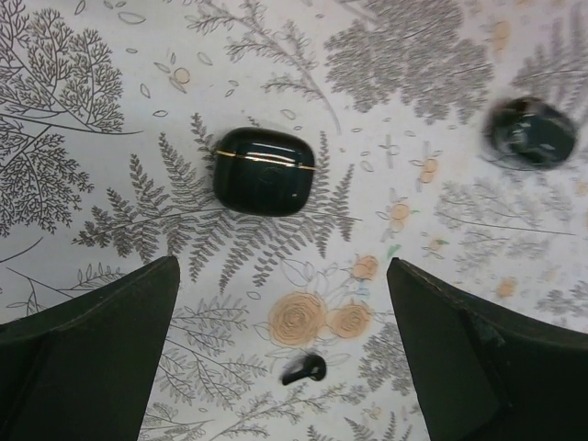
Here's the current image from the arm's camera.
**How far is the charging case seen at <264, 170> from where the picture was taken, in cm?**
I'd estimate 18 cm.

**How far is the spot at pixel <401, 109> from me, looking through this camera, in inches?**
The camera is 9 in from the spot at pixel <401, 109>.

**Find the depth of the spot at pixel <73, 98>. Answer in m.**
0.17 m.

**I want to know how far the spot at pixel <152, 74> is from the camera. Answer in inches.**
Somewhere near 7 in.

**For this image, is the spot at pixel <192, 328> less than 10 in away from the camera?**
Yes

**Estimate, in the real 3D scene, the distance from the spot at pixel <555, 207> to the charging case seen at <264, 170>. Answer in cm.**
It comes to 25 cm.

